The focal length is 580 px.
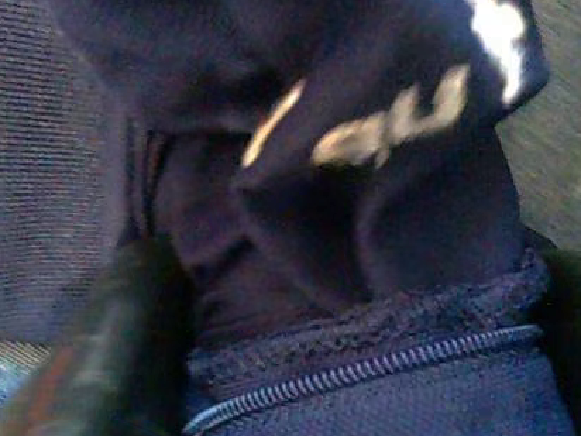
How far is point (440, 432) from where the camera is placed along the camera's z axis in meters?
0.069

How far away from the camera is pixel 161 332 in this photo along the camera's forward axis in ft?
0.250

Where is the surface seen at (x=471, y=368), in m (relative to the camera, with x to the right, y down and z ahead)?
(0.023, 0.019, 0.071)

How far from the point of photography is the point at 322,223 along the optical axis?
75 mm

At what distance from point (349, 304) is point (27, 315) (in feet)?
0.206

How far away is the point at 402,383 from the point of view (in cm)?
7.0

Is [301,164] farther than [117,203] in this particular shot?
No

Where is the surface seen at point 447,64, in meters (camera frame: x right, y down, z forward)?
(0.017, -0.017, 0.062)

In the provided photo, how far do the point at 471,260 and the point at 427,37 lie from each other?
0.031m

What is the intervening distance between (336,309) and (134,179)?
0.041 metres

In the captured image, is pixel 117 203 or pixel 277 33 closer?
pixel 277 33

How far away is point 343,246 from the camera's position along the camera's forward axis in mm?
77

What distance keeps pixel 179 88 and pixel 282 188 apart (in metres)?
0.019

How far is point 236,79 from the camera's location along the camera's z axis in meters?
0.071

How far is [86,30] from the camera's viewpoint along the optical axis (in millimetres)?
72

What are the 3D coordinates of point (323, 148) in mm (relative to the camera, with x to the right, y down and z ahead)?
(4, -8, 67)

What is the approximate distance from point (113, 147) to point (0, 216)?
0.081 ft

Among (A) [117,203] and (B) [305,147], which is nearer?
(B) [305,147]

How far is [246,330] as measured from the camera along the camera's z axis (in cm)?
8.1

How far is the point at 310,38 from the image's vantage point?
0.065 metres

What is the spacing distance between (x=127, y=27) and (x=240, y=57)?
0.014m
